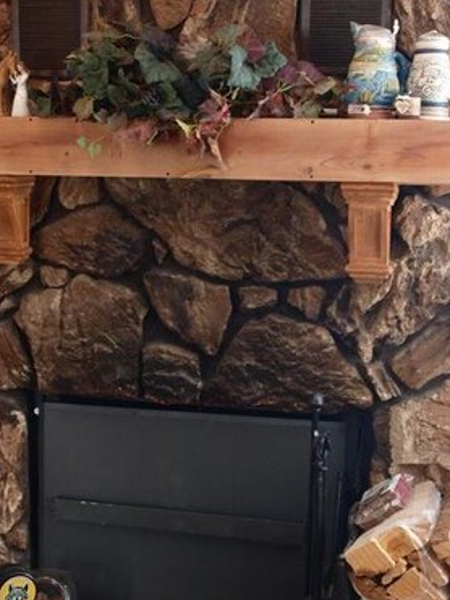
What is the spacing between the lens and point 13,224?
9.88 feet

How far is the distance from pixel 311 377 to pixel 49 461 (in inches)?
31.6

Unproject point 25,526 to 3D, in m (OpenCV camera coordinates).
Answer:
(-0.57, 0.64, 3.25)

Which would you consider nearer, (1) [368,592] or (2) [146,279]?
(1) [368,592]

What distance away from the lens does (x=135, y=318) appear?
3.09 meters

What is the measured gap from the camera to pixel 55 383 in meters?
3.17

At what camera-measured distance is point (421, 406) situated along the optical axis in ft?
9.69

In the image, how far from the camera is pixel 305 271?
2.96 metres

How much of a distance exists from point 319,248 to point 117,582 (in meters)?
1.13

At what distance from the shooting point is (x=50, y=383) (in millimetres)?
3169

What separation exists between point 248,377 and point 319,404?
270 millimetres

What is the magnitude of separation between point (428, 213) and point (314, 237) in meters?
0.29

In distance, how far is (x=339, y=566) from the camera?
9.28 feet

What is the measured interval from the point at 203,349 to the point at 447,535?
0.83 metres

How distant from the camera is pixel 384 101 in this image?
269 centimetres

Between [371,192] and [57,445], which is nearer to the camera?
[371,192]

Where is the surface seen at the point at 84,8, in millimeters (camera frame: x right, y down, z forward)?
(-362, -750, 2972)

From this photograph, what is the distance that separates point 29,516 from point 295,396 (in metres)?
0.86

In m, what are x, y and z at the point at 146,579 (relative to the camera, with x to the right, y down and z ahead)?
(-0.22, 0.79, 3.22)

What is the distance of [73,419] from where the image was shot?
126 inches
